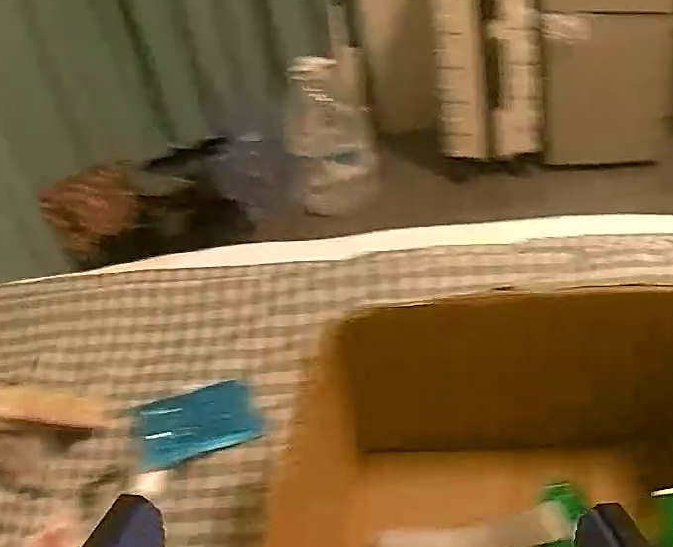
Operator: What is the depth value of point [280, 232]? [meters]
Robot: About 1.755 m
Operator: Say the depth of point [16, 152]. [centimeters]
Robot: About 154.6 cm
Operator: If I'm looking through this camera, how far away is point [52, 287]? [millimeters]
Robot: About 641 mm
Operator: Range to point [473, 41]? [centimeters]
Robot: About 154.4 cm
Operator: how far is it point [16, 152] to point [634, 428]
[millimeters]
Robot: About 1687 mm
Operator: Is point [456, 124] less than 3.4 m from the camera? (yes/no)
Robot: Yes
